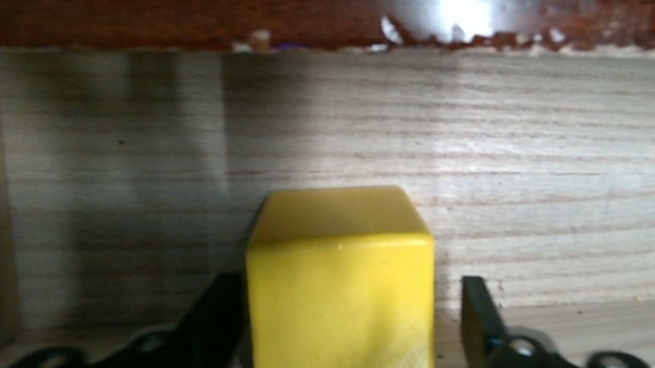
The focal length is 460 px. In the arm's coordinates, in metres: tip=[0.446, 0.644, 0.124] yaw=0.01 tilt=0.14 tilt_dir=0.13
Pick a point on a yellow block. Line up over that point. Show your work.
Yellow block: at (341, 258)
Going straight down, the gripper lands at: (355, 294)
Gap right in the image ≈ -0.007 m
Gap up in the image ≈ 0.029 m
Image right, in the arm's axes = (cos(yaw), sin(yaw)) = (cos(0.01), sin(0.01)) = (1.000, 0.010)
Image up, in the arm's axes = (-sin(yaw), cos(yaw)) = (-0.010, 1.000)
Move = gap right · image right + gap up · image up = -0.007 · (1.000, 0.010) + 0.029 · (-0.010, 1.000) = (-0.007, 0.029) m
Target = tip + move = (0.446, 0.644) + (-0.007, 0.029) = (0.439, 0.673) m
Length of the move = √((-0.007)² + 0.029²) = 0.030 m
Lined up to begin with (within 0.02 m)? 0.030 ≥ 0.02, so no
